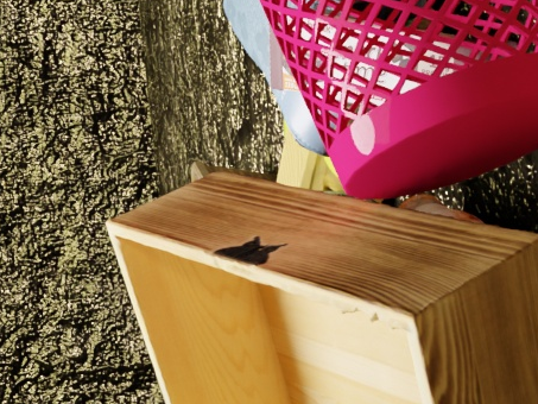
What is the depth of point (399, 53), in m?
0.636
